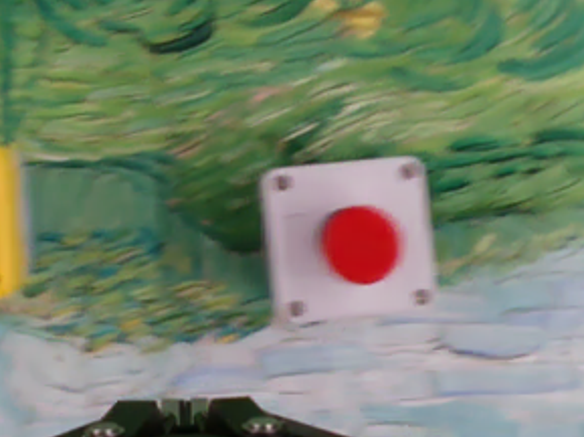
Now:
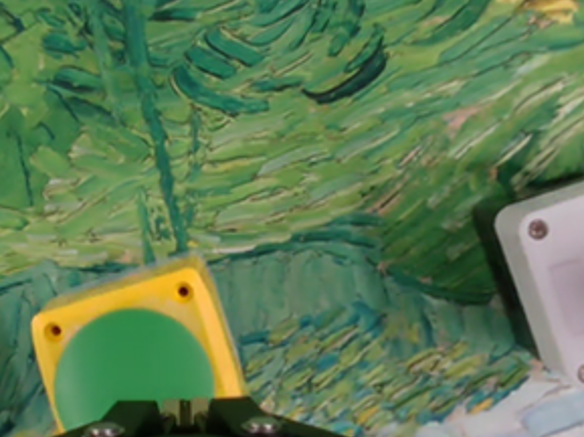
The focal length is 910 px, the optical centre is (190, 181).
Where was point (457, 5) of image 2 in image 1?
[281, 0]
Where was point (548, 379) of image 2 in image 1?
[286, 328]
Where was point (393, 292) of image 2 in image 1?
[175, 226]
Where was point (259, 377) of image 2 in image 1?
[46, 271]
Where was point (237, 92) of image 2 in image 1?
[83, 24]
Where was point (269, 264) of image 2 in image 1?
[77, 177]
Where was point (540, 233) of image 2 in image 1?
[282, 186]
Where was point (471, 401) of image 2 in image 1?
[219, 332]
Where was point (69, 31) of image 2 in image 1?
out of view
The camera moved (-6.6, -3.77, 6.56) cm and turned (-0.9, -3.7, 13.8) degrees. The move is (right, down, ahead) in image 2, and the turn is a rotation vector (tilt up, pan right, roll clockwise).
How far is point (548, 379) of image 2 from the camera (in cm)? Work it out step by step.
Match in image 1: (286, 328)
Lens distortion: small
Without the rotation = (286, 328) rotated by (0.9, 3.7, -13.8) degrees = (376, 281)
Disparity in x = 376 - 548 = -172 px
Pixels from centre = 376 - 190 = 186 px
Depth = (focal length * move right - pixels from centre * move ahead) / disparity = (910 * (-6.6) - 186 * 6.56) / (-172) = (-6006 - 1220.16) / (-172) = -7226.16 / (-172) = 42.0 cm
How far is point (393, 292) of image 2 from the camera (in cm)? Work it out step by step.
Match in image 1: (175, 226)
Lens distortion: small
Without the rotation = (175, 226) rotated by (0.9, 3.7, -13.8) degrees = (243, 207)
Disparity in x = 243 - 393 = -150 px
Pixels from centre = 243 - 190 = 53 px
Depth = (focal length * move right - pixels from centre * move ahead) / disparity = (910 * (-6.6) - 53 * 6.56) / (-150) = (-6006 - 347.68) / (-150) = -6353.68 / (-150) = 42.4 cm
